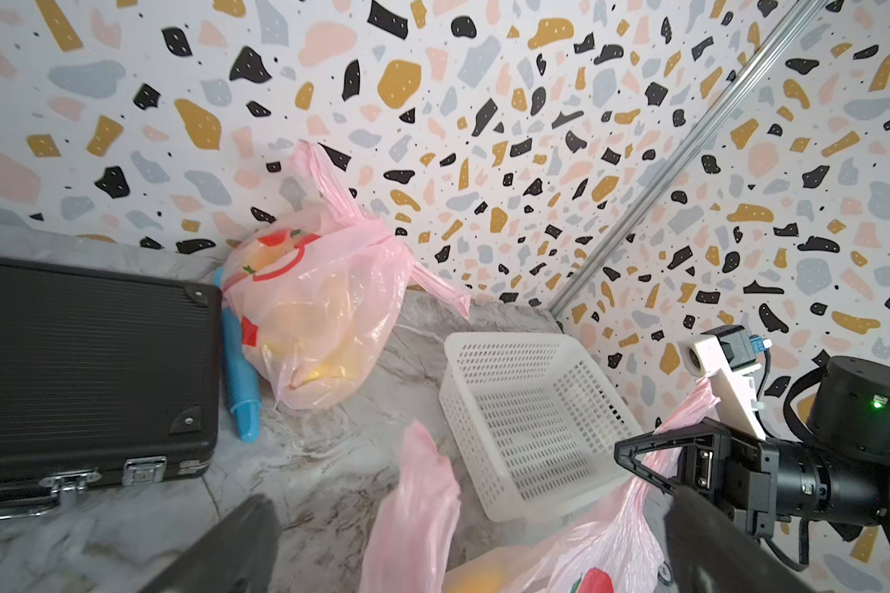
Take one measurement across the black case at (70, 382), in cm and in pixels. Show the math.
Physical span ≈ 21.4 cm
Endpoints: (70, 267), (70, 498)
Span in the image = 498 − 267 = 231 px
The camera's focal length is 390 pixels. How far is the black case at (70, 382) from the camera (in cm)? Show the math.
Depth = focal length × physical span / span in the image = 390 × 21.4 / 231 = 36.1 cm
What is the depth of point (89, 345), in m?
0.360
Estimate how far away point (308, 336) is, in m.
0.436
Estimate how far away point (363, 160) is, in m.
0.590
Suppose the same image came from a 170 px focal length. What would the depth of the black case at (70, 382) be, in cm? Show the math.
Depth = focal length × physical span / span in the image = 170 × 21.4 / 231 = 15.7 cm
